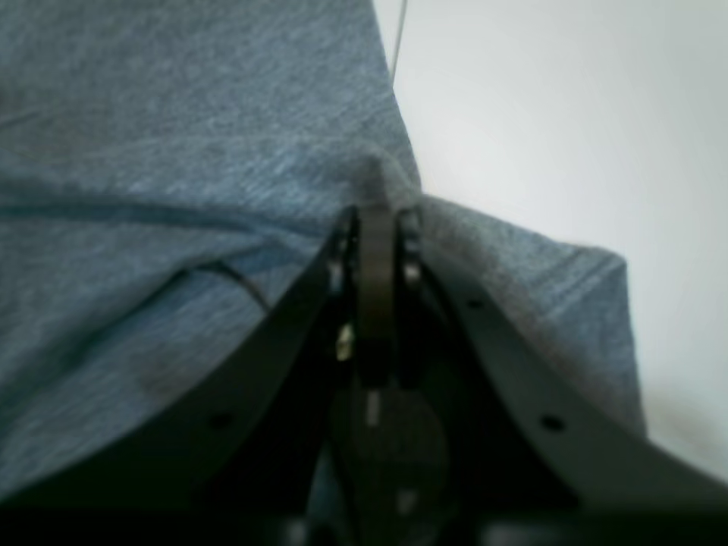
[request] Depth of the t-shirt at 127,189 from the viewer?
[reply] 5.7 inches
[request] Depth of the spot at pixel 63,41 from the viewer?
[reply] 6.4 inches
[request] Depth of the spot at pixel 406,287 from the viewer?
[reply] 3.7 inches
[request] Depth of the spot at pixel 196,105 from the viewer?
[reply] 6.0 inches
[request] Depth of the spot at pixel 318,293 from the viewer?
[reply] 3.5 inches
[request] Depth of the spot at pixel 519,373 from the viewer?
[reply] 2.6 inches
